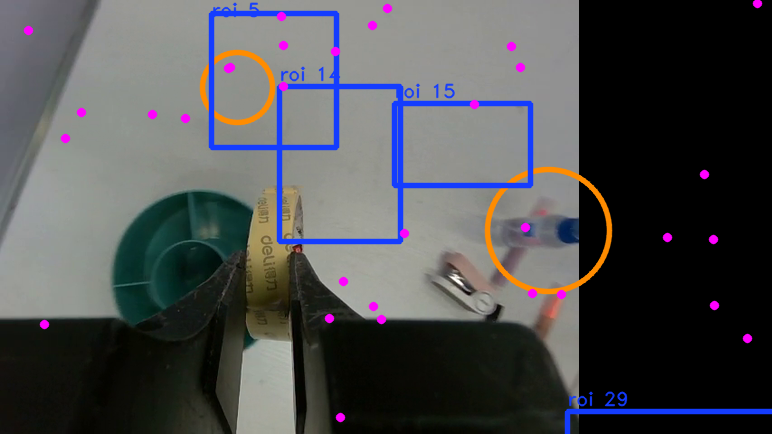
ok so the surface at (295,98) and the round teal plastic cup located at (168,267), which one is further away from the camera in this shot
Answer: The surface at (295,98)
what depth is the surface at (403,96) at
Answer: 411 mm
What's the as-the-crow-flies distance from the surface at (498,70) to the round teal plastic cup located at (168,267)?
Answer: 429 mm
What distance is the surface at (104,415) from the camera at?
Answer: 29 mm
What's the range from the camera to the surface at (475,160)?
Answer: 407 mm
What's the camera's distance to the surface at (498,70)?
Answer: 414 mm
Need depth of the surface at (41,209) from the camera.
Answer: 397 mm
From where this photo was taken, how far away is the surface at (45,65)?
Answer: 414 mm
